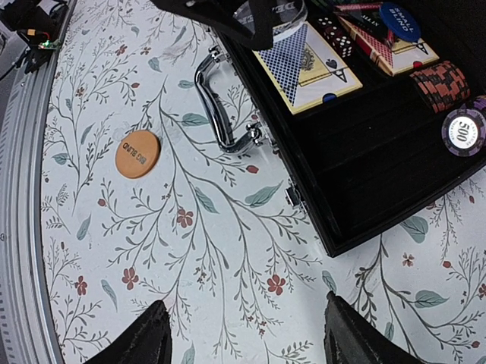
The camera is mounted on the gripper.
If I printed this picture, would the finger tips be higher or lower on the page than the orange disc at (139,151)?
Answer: lower
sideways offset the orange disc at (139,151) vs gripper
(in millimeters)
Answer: left 98 mm
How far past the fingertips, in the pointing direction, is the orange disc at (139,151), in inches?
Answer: 6.1 in
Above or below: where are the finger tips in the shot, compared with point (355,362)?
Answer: above
